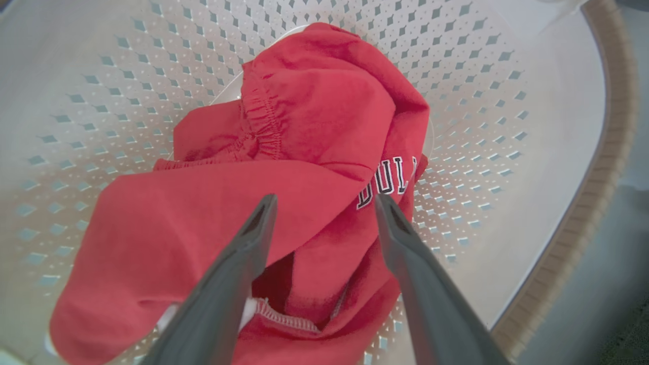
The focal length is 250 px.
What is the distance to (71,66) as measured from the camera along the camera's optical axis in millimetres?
113

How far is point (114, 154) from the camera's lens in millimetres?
166

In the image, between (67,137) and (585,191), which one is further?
(67,137)

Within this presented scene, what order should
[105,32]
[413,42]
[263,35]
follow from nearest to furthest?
[105,32]
[413,42]
[263,35]

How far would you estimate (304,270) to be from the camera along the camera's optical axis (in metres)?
0.13

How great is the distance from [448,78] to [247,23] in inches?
6.40

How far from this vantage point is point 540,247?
97 mm

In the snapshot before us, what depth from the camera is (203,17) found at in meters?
0.16

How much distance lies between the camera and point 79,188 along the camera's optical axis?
149mm

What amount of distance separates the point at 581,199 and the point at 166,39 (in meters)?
0.23

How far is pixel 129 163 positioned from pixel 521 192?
25.5cm

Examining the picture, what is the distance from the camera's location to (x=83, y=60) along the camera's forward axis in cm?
11.7

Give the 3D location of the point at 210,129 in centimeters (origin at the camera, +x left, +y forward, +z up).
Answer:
(9.0, 18.7, 5.1)

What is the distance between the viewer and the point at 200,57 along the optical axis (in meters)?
0.18

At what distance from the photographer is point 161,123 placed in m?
0.19

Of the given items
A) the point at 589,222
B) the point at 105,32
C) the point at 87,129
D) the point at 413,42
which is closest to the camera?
the point at 589,222

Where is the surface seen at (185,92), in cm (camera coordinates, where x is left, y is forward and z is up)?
(11.3, 19.0, 8.2)

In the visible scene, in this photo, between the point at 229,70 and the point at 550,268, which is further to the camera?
the point at 229,70

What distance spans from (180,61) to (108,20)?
0.182 feet

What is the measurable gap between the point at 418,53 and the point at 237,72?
0.15m

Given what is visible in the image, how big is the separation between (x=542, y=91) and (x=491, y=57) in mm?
38

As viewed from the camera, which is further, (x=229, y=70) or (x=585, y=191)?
(x=229, y=70)

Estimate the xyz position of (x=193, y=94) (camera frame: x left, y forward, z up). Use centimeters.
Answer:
(11.0, 19.6, 8.3)
